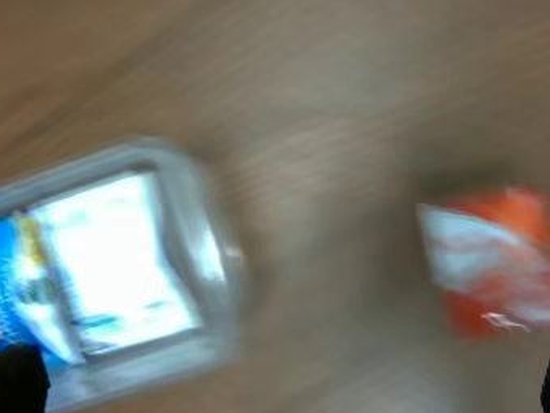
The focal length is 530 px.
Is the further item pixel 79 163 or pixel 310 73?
pixel 79 163

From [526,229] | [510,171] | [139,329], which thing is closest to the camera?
[526,229]

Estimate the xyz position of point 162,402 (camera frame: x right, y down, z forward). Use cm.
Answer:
(-8.5, 14.8, 40.4)

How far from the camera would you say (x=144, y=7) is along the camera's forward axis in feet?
1.245

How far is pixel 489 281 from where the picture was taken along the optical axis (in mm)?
328

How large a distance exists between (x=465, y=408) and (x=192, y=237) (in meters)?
0.227

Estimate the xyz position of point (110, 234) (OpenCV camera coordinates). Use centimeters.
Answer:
(-11.4, 1.9, 36.6)

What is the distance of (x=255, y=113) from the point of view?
373 mm

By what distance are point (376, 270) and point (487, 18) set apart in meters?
0.188

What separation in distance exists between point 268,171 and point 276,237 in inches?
1.88

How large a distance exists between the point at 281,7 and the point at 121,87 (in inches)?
5.18

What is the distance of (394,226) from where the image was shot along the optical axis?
36.4 centimetres

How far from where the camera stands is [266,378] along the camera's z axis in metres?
0.389

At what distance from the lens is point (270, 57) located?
368 millimetres

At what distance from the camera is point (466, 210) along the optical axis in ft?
1.073

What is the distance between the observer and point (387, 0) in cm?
35.2

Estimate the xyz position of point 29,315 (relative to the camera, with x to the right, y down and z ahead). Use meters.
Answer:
(-0.170, 0.075, 0.369)

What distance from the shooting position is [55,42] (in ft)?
1.288

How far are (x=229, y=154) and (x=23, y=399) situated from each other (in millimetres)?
297

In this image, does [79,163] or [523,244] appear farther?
[79,163]

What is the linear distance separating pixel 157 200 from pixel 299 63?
0.473 ft

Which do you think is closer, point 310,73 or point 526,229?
point 526,229

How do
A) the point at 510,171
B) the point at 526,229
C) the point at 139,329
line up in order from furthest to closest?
the point at 139,329, the point at 510,171, the point at 526,229
